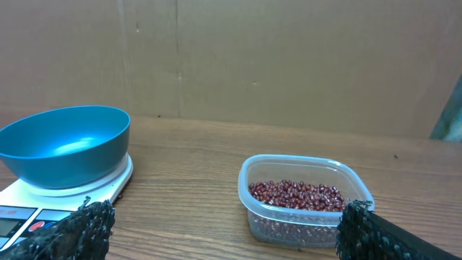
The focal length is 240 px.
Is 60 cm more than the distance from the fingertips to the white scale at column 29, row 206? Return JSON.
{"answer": true}
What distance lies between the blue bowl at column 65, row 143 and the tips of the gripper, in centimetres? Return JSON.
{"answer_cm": 40.8}
